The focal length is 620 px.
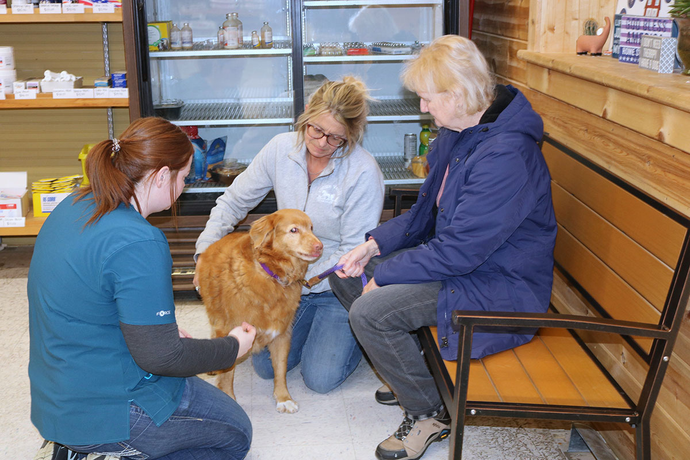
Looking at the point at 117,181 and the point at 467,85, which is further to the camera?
the point at 467,85

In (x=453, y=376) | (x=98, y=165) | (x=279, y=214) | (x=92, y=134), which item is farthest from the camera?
(x=92, y=134)

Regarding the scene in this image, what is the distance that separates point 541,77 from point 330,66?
5.73ft

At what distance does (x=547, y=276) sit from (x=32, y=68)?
3877 millimetres

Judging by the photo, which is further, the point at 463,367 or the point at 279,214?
the point at 279,214

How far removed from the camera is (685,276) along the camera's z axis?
5.89 feet

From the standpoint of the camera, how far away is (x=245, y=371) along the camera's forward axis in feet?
10.7

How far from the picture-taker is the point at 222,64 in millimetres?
4422

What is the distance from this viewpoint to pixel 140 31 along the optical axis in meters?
3.60

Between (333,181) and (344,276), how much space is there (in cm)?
56

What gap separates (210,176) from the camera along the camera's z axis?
4301mm

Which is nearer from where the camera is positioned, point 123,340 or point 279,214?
point 123,340

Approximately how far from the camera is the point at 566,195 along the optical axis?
104 inches

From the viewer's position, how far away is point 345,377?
3.07m

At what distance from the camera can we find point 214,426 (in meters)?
2.07

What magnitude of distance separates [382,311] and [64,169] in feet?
10.9

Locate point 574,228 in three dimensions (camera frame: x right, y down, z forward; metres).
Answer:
(0.95, -0.01, 2.55)

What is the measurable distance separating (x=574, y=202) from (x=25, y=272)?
3.72 meters

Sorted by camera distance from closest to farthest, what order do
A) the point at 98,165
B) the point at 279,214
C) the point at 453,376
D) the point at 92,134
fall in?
the point at 98,165 → the point at 453,376 → the point at 279,214 → the point at 92,134

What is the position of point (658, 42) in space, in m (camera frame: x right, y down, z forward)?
(1.13, -0.67, 2.21)

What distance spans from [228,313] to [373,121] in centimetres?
178

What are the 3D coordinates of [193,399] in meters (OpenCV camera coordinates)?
(-0.50, 0.56, 2.04)

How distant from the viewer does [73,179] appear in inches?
171
